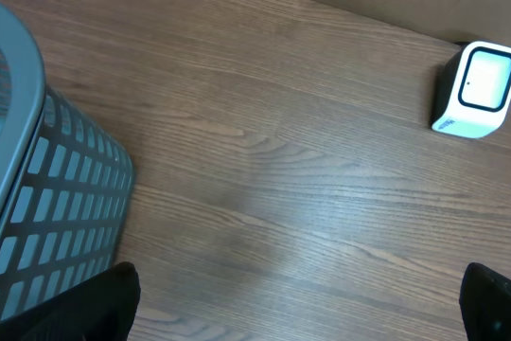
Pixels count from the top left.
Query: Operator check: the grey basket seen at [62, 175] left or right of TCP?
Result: Left
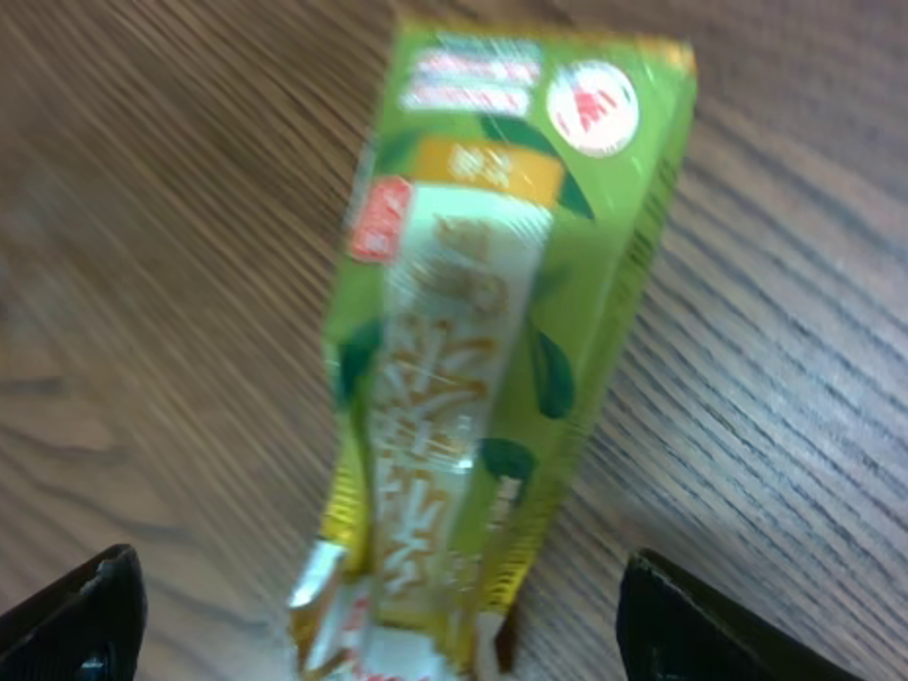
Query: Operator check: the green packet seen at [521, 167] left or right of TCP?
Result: Right
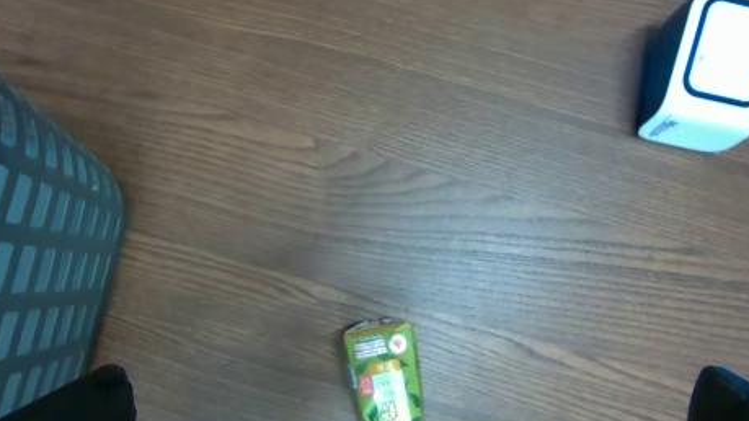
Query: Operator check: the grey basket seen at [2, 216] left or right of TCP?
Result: Left
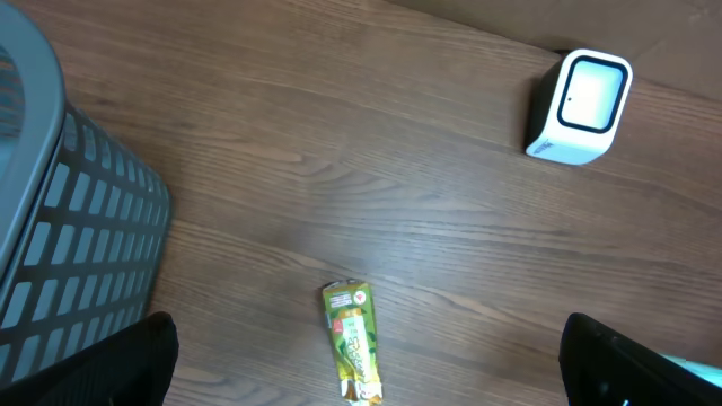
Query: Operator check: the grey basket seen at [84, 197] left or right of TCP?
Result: Left
